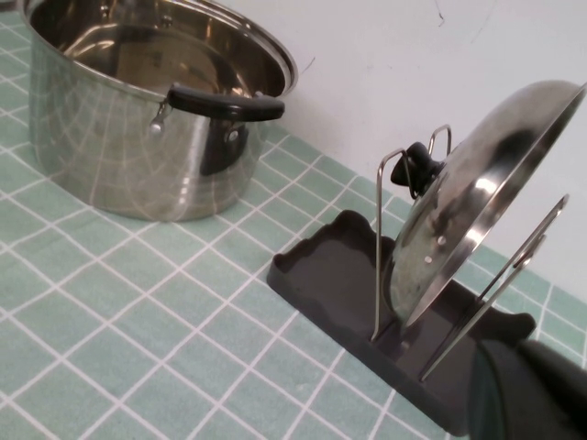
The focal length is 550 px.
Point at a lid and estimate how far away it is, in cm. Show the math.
Position in the image: (468, 211)
Edge pixels: (390, 299), (552, 81)
Size in pixels = √((552 - 390)² + (299 - 81)²) = 272 px
Actual size ≈ 18.2 cm
Distance from the camera = focal length · actual size / size in pixels = 550 · 18.2 / 272 = 36.8 cm
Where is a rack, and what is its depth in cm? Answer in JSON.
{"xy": [321, 275], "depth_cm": 49.7}
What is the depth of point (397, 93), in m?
0.582
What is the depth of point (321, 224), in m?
0.551
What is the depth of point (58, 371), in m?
0.349
